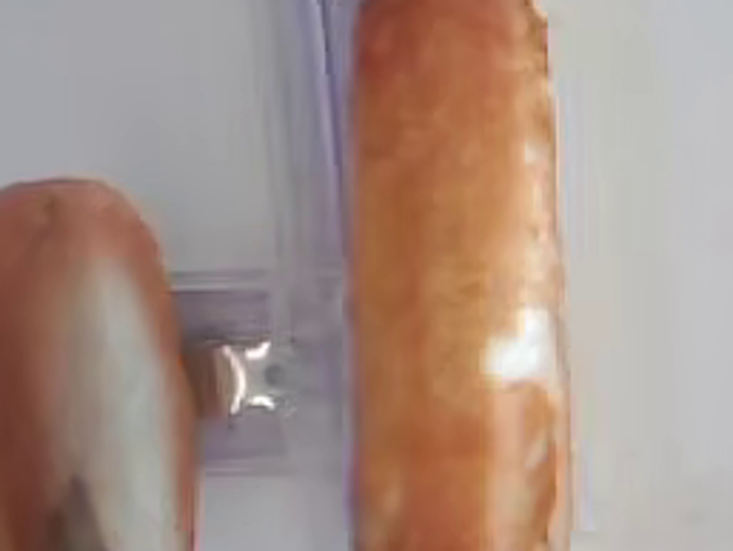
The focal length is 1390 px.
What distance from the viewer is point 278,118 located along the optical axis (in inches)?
9.35

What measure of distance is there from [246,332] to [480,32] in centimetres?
14.4

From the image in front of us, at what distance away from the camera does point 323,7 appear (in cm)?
23.1

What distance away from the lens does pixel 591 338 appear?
0.809ft

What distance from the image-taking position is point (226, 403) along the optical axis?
25.3 cm

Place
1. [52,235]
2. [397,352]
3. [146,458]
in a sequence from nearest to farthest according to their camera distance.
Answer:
[397,352], [52,235], [146,458]

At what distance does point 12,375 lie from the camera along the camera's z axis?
0.166 meters

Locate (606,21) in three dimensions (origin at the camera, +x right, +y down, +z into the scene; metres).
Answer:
(0.039, -0.041, 0.228)

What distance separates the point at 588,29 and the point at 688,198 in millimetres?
34

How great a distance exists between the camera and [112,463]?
192 millimetres

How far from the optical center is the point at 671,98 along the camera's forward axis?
0.232 meters

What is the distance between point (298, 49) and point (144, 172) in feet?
0.113

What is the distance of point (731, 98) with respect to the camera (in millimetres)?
231

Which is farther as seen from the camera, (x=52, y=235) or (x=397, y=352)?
(x=52, y=235)

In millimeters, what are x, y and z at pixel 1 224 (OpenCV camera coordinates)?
(-46, -6, 181)

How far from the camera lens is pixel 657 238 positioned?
0.240 metres

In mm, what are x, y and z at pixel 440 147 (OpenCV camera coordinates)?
(6, -10, 107)

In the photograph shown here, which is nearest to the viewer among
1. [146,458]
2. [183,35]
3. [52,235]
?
[52,235]

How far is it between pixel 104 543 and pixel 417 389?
0.096 m

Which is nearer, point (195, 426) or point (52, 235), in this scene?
point (52, 235)

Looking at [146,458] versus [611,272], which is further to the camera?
[611,272]

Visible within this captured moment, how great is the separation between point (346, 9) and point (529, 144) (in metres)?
0.127
